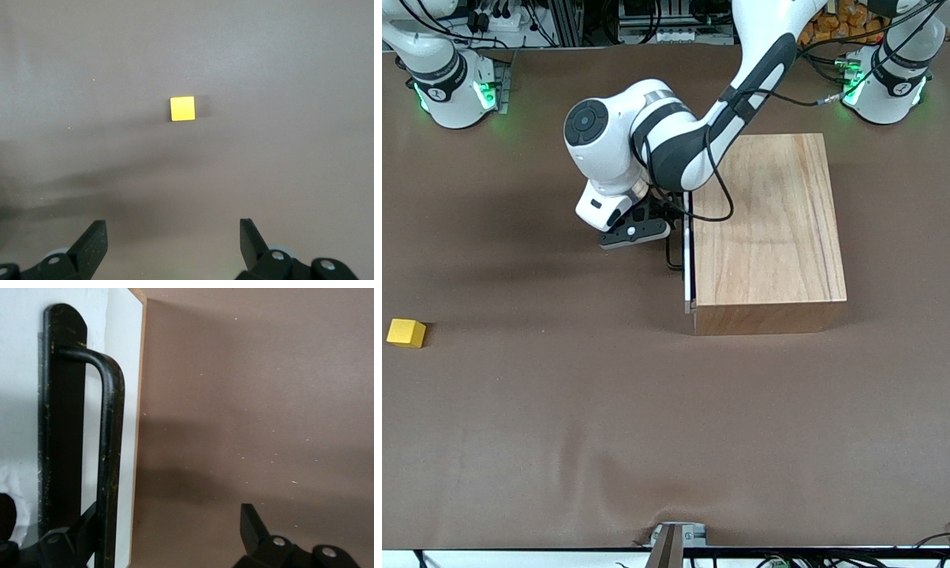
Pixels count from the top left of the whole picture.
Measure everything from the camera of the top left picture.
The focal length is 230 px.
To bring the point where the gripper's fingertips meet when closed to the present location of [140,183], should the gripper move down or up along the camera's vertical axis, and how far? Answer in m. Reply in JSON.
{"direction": "down", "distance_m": 0.050}

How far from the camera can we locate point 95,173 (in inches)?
22.85

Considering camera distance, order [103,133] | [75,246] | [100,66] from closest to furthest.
[75,246]
[100,66]
[103,133]

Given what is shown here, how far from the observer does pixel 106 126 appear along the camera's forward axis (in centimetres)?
55.0

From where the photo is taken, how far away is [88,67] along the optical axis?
51.9cm

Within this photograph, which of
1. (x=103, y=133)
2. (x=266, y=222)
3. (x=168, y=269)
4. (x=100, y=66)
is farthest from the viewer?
(x=168, y=269)

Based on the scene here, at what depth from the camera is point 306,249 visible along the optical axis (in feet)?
1.996

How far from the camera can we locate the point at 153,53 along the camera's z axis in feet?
1.665

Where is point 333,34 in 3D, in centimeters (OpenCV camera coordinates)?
(31.3, -23.0, 48.3)

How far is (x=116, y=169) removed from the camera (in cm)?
57.6

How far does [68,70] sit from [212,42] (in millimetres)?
336

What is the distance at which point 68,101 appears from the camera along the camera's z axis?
0.540m

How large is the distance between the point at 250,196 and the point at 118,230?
1.209 feet

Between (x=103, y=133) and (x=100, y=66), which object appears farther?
(x=103, y=133)

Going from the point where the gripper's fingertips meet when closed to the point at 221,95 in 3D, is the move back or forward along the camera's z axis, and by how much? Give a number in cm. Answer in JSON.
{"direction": "forward", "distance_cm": 35.9}

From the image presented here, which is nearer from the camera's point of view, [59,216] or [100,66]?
[100,66]

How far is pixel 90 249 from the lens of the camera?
0.125 meters

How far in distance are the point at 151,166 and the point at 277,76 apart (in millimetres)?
366

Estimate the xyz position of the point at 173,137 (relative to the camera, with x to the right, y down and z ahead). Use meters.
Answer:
(-0.036, -0.009, 0.550)

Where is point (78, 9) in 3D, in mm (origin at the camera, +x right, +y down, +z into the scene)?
(-240, -290, 492)

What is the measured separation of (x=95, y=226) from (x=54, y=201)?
55.8cm

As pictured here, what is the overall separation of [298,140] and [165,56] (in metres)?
0.369

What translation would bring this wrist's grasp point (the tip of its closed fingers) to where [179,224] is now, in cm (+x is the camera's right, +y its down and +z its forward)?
(-1.3, 16.4, 44.2)

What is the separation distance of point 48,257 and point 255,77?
0.501m

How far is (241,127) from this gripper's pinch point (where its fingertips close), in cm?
40.9

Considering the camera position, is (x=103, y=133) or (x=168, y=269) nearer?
(x=103, y=133)

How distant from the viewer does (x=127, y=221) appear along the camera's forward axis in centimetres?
60.9
